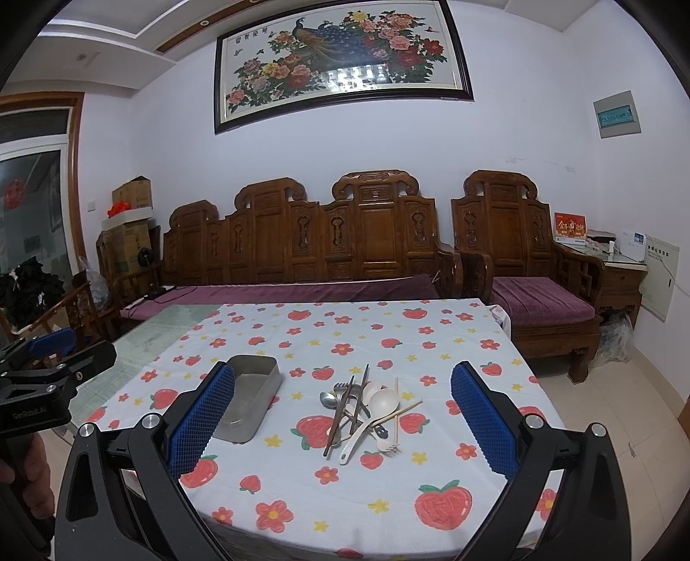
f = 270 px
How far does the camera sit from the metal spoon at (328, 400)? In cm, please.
48.0 centimeters
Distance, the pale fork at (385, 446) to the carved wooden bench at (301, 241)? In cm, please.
142.1 centimeters
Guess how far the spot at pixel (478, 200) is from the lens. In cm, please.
138.4 centimeters
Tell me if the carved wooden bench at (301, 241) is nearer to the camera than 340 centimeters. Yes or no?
Yes
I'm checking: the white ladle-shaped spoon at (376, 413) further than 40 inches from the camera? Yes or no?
No
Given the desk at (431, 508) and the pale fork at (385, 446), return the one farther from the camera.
The pale fork
